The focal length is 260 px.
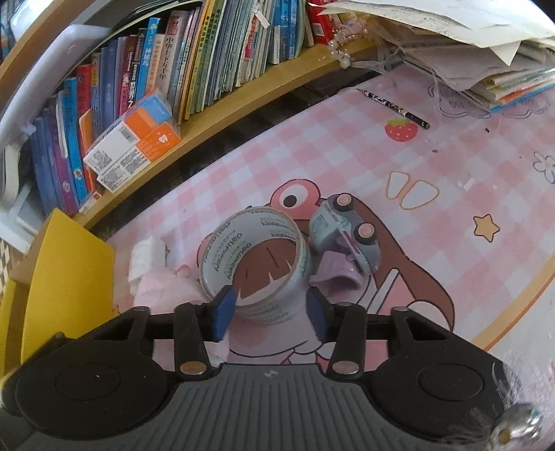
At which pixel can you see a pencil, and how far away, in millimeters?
(395, 107), 252 millimeters

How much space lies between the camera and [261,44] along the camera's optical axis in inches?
12.55

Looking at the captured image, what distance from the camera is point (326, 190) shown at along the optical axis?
0.24 meters

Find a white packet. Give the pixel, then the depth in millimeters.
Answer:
[145, 256], 262 millimeters

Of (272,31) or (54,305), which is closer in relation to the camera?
(54,305)

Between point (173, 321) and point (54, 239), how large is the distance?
0.28m

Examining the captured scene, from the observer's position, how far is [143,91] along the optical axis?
31.0 centimetres

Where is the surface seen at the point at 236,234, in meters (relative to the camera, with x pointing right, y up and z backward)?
(-0.028, -0.003, -0.220)

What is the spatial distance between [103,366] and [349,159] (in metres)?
0.26

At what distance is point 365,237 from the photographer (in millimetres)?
151

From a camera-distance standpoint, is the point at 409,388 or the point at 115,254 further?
the point at 115,254

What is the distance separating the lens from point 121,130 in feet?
0.97

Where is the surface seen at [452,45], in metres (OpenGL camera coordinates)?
(0.206, 0.207, -0.176)

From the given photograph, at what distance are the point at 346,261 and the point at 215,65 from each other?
335 millimetres

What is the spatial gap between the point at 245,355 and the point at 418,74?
41.0 cm

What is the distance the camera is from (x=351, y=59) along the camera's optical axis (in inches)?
11.21

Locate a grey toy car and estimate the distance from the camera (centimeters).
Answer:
(343, 232), 16.4 centimeters

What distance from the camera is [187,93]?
0.34 meters

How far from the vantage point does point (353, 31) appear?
0.996 feet

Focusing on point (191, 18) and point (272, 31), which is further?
point (272, 31)
